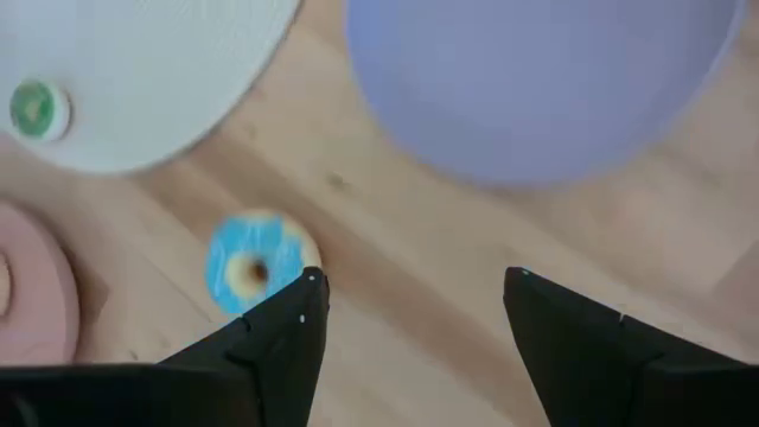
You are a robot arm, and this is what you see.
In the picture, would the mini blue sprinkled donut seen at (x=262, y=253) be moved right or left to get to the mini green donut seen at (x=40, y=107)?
Left

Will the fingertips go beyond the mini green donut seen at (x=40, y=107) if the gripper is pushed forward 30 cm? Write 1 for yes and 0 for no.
1

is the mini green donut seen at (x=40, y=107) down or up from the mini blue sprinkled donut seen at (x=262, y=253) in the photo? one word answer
Up

